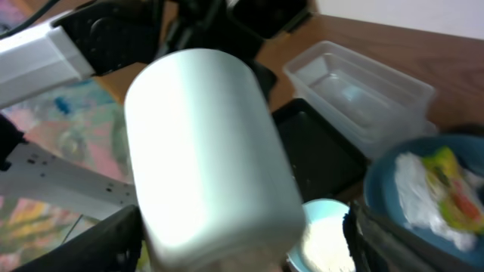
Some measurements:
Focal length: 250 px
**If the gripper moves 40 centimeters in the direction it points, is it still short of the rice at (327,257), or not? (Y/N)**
N.

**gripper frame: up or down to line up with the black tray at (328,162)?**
Move down.

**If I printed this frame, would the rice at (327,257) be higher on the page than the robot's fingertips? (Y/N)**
N.

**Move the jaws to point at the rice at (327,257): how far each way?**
About 13 centimeters right and 25 centimeters down.

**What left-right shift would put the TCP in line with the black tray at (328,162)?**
Best guess: 17 centimeters right.

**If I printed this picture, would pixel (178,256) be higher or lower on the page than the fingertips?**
In the picture, pixel (178,256) appears lower than the fingertips.

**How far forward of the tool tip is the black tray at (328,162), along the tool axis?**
35 centimeters more.

